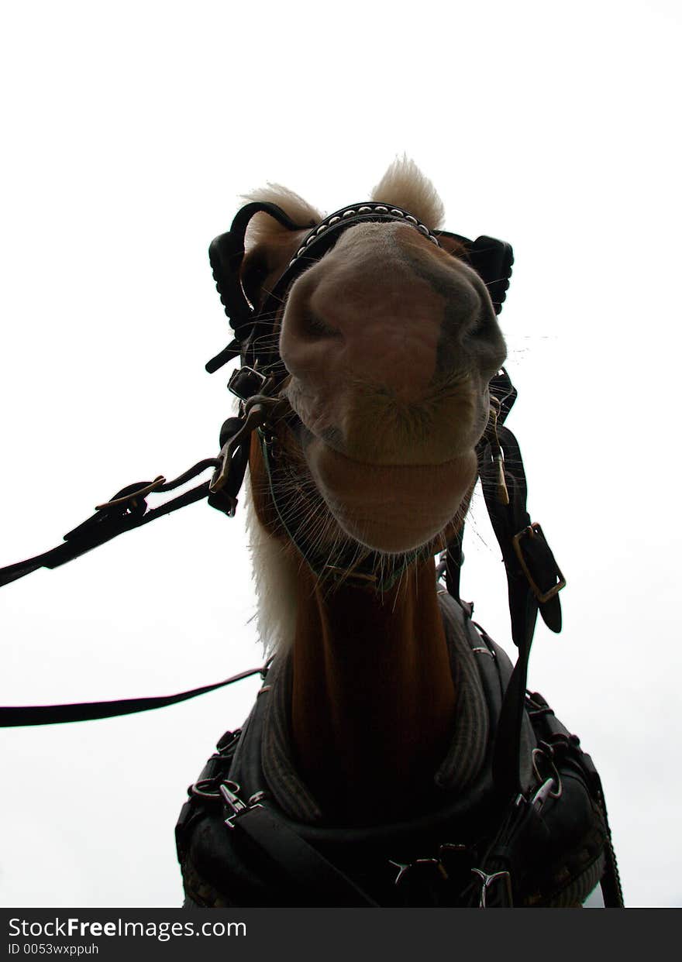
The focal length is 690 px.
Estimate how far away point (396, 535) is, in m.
0.69
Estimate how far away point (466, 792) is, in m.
0.95
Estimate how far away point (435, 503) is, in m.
0.68
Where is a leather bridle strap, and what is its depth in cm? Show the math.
Pixel: (522, 592)
Edges: (508, 428), (519, 789)
Span in the image = sqrt((519 - 508)**2 + (789 - 428)**2) = 361 px
Actual span ~ 51.6 cm
Distance = focal length * actual span / span in the image = 690 * 51.6 / 361 = 98.6 cm
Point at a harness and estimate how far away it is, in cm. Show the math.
Pixel: (407, 850)
Edges: (180, 846), (603, 812)
Span in the image = sqrt((603 - 180)**2 + (846 - 812)**2) = 424 px
Actual span ~ 57.4 cm
Distance = focal length * actual span / span in the image = 690 * 57.4 / 424 = 93.4 cm
